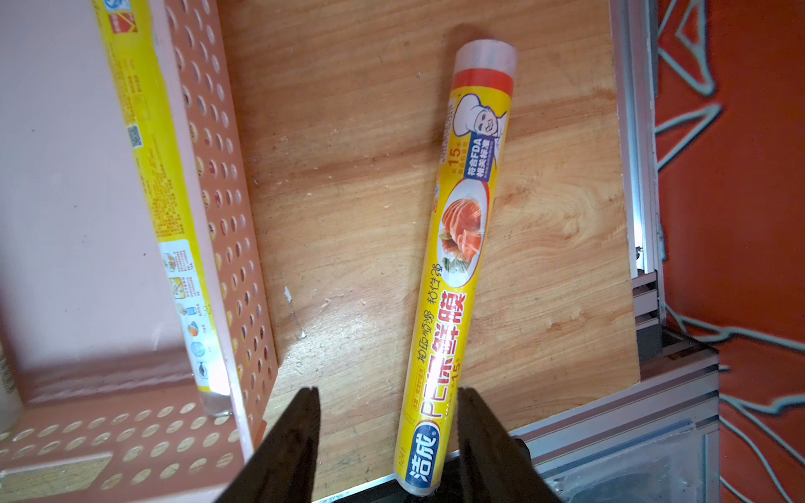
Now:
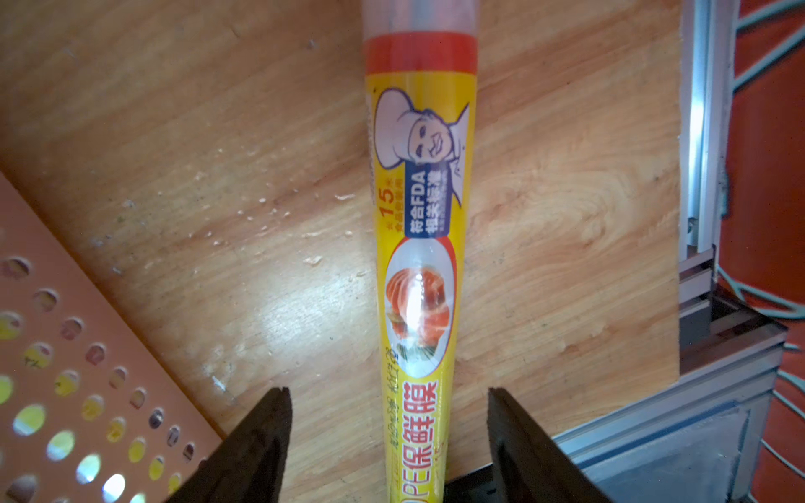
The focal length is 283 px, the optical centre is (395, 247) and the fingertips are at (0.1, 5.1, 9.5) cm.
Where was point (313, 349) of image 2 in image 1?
[367, 278]
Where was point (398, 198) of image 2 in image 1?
[463, 153]
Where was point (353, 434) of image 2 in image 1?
[376, 375]
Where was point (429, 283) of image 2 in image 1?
[473, 212]
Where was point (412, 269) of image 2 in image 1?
[464, 199]
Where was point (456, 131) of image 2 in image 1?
[500, 122]
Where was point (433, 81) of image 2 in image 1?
[492, 93]
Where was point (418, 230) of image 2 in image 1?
[472, 174]
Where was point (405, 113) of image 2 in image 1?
[475, 106]
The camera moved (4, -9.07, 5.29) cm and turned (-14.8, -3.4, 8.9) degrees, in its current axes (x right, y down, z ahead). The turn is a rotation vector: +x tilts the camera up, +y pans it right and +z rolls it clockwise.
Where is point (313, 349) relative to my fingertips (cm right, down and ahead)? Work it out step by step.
Match in image 1: (367, 278)
Lens distortion: small
Without the rotation = (367, 278) rotated by (14.8, 3.4, -8.9) degrees = (383, 207)
Disparity in y = 207 - 349 = -142 px
Pixels from centre = 207 - 247 = -40 px
Depth = (focal length × move down - pixels from centre × move ahead) / disparity = (283 × (-9.07) - (-40) × 5.29) / (-142) = (-2566.81 - (-211.6)) / (-142) = -2355.21 / (-142) = 16.6 cm
Right of the camera ≈ -4.8 cm
Down from the camera ≈ 5.6 cm
From the fingertips = (right, down, depth) - fingertips = (-4.8, 5.6, 16.6) - (0.1, 5.1, 9.5) = (-4.9, 0.5, 7.1) cm
Would the fingertips close on that exact spot? no
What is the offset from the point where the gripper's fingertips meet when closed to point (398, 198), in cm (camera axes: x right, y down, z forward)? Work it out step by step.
Match in image 1: (463, 153)
Lens distortion: small
Without the rotation = (463, 153) rotated by (14.8, 3.4, -8.9) degrees = (468, 47)
Disparity in y = 47 - 198 = -151 px
Pixels from centre = 47 - 247 = -200 px
Depth = (focal length × move down - pixels from centre × move ahead) / disparity = (283 × (-9.07) - (-200) × 5.29) / (-151) = (-2566.81 - (-1058)) / (-151) = -1508.81 / (-151) = 10.0 cm
Right of the camera = (x - centre x) × depth / focal length = (398 - 395) × 10.0 / 283 = 0.1 cm
Down from the camera = (y - centre y) × depth / focal length = (198 - 247) × 10.0 / 283 = -1.7 cm
From the fingertips = (right, down, depth) - fingertips = (0.1, -1.7, 10.0) - (0.1, 5.1, 9.5) = (0.0, -6.8, 0.5) cm
Would the fingertips close on that exact spot? no
